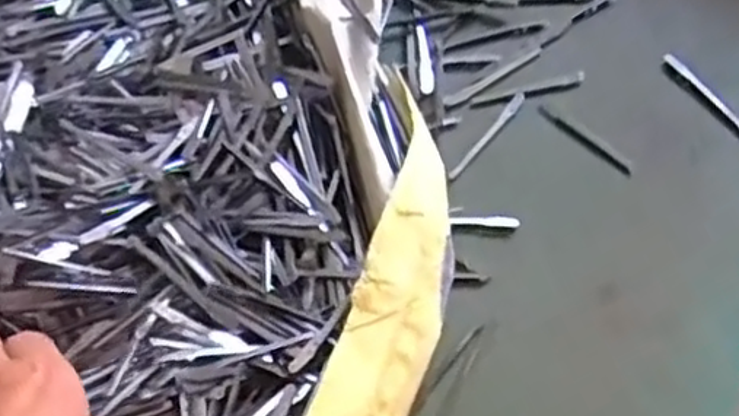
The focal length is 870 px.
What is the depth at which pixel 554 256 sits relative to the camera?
47.2 cm

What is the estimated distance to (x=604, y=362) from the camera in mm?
442

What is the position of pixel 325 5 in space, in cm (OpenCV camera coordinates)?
(-2.4, -11.3, 50.8)

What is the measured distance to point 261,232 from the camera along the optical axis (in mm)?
452

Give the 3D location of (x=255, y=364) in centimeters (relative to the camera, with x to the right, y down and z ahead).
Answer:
(-5.6, 7.7, 42.5)

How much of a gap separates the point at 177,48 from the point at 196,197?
0.11 m

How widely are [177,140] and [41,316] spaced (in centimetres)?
11.7

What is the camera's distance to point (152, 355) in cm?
41.0

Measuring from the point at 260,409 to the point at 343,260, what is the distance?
0.09 meters

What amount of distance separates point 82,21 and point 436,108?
216mm

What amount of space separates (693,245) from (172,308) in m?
0.28

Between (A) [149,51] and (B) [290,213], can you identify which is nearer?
(B) [290,213]

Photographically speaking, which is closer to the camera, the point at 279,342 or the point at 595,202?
the point at 279,342

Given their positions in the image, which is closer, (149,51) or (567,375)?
(567,375)

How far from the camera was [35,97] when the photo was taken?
492mm

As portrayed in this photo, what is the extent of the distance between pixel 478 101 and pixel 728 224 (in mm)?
157

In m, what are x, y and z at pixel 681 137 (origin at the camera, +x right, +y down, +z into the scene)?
(0.179, -0.039, 0.498)

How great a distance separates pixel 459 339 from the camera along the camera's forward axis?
450 mm

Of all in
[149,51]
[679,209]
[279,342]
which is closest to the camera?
[279,342]

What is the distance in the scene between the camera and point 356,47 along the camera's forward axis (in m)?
0.50

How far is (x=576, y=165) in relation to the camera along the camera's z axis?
49.5 cm

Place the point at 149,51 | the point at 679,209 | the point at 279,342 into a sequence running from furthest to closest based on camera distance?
the point at 149,51 > the point at 679,209 > the point at 279,342

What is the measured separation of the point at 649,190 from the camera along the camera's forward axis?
1.589 feet
